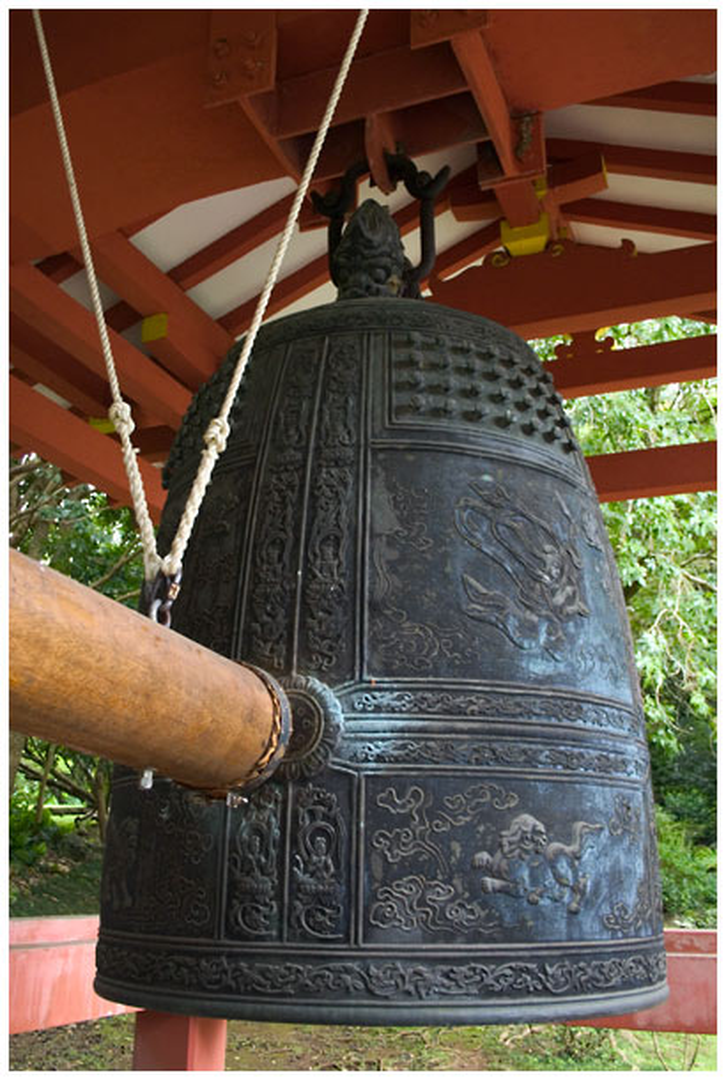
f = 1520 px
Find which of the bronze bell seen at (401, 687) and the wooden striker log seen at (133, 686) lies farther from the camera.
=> The bronze bell
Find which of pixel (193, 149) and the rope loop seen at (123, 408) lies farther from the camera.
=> Pixel (193, 149)
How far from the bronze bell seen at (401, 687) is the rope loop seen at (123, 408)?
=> 2.7 ft
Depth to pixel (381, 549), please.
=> 11.0 ft
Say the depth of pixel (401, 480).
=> 11.2 ft
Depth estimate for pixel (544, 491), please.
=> 11.6 ft
